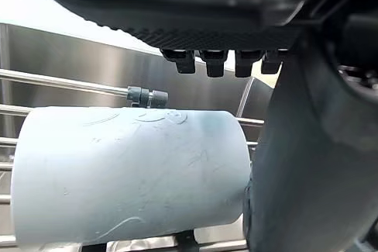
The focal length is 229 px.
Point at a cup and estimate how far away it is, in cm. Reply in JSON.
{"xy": [127, 174], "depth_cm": 10.9}
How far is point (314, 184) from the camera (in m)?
0.060
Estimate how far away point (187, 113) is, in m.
0.144
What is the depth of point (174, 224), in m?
0.124
